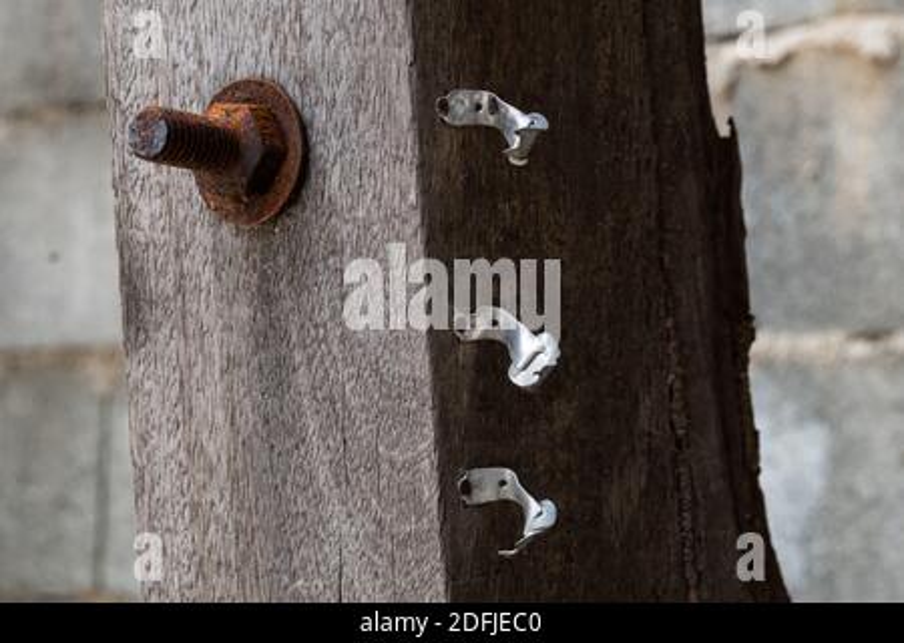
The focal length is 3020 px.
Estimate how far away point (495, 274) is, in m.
0.82
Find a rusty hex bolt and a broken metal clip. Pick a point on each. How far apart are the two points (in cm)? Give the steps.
Rusty hex bolt: at (232, 149), depth ≈ 82.6 cm
Broken metal clip: at (493, 117), depth ≈ 81.3 cm
Offset across the image ≈ 7.2 cm
Depth offset = 82.6 - 81.3 = 1.3 cm
Total distance = √(offset across the image² + depth offset²) = √(7.2² + 1.3²) = 7.3 cm
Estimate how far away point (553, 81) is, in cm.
84.7
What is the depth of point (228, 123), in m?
0.83
